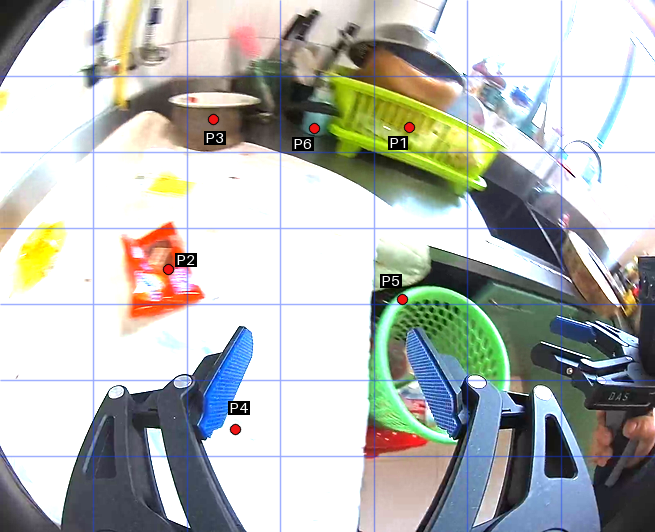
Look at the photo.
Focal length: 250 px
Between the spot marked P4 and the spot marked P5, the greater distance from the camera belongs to the spot marked P5.
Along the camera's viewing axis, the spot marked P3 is 359 millimetres out.
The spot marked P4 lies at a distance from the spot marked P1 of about 562 millimetres.
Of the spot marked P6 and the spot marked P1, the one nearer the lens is the spot marked P1.
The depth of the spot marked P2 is 224 millimetres.
